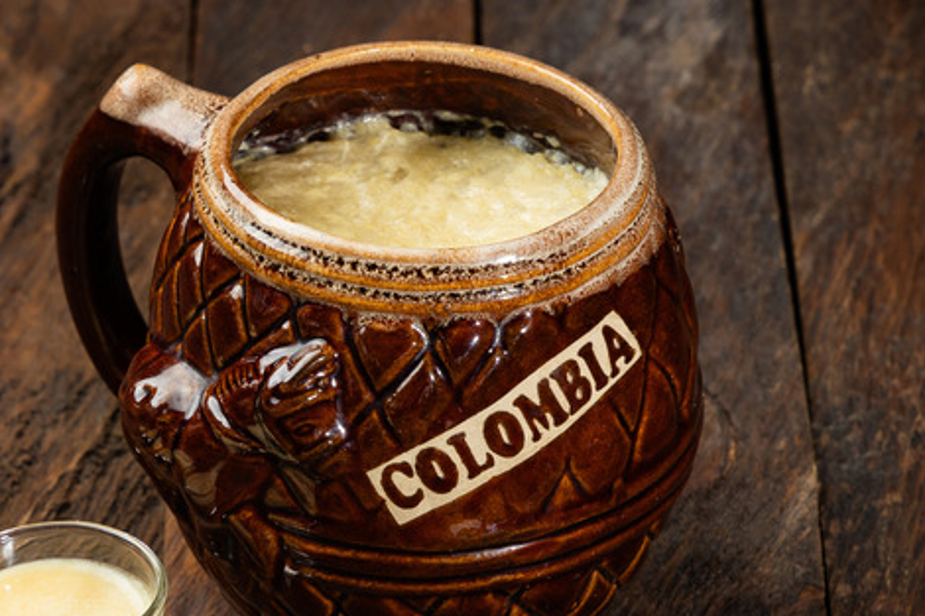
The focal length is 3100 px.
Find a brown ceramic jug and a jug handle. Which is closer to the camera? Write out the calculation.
Brown ceramic jug: at (394, 374), depth ≈ 62.5 cm
Jug handle: at (97, 193), depth ≈ 70.9 cm
Comparison: 62.5 < 70.9
Closer to the camera: brown ceramic jug
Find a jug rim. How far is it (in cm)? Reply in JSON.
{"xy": [433, 270], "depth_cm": 61.9}
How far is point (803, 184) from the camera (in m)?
0.859
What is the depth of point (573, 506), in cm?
64.6
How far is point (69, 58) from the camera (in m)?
0.915
